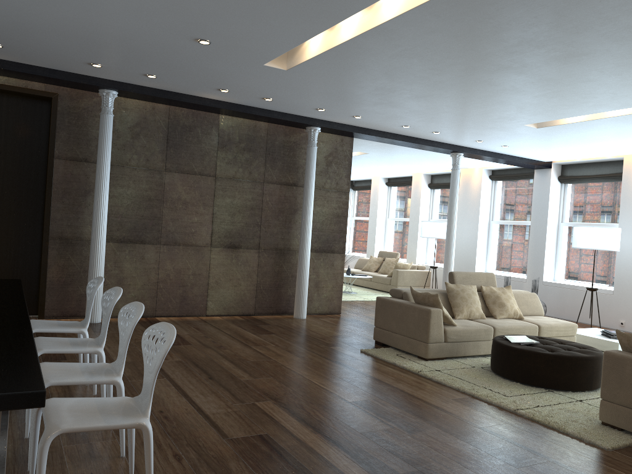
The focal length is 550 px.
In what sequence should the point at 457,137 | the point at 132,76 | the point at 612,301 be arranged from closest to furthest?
the point at 132,76
the point at 457,137
the point at 612,301

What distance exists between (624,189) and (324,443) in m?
8.26

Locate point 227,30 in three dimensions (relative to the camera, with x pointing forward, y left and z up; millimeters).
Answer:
(4680, 757, 1765)

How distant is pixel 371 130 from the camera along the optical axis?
8.59 m

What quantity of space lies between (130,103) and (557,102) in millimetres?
5285

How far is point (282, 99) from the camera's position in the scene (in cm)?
705

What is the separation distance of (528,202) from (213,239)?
7122mm

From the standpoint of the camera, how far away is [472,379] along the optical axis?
17.4ft

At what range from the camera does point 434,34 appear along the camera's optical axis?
14.6 feet

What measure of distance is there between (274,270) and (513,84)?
432 centimetres

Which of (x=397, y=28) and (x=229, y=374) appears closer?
(x=397, y=28)

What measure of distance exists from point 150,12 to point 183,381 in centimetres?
303

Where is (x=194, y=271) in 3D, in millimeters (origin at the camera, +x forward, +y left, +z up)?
(7729, 1721, -492)

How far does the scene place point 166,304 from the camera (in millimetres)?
7560

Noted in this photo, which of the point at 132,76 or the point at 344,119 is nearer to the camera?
the point at 132,76

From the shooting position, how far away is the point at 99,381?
9.89ft

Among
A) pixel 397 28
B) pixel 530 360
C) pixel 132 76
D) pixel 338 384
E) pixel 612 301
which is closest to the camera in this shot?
pixel 397 28

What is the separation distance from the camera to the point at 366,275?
12.2 m

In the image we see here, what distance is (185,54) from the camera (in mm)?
5444

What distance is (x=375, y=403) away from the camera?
4363 millimetres

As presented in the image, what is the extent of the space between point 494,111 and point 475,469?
191 inches

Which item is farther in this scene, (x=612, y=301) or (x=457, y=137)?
(x=612, y=301)

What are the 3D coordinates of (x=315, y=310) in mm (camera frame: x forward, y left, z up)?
(8733, 15, -1177)
